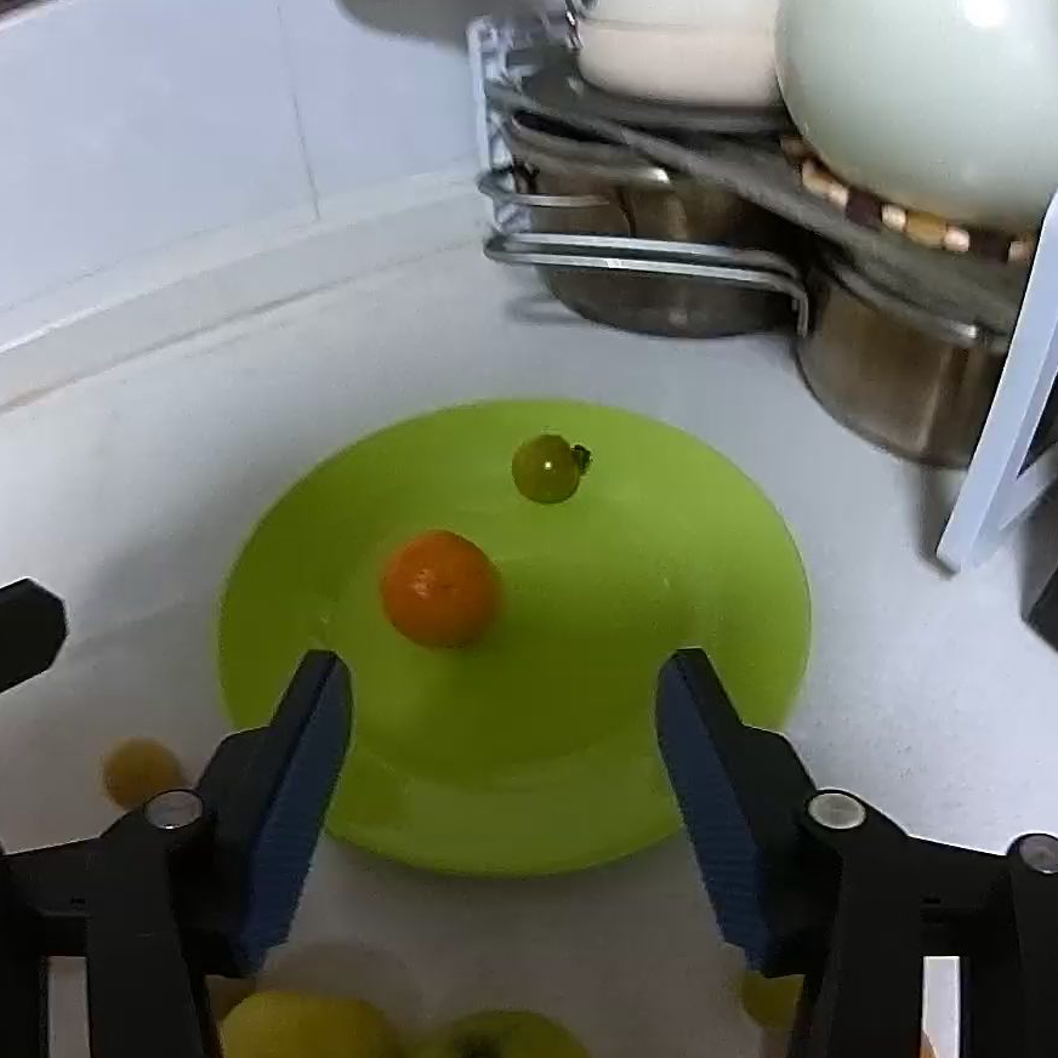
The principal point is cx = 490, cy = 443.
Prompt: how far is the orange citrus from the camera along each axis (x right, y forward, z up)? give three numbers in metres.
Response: (-0.021, 0.251, -0.042)

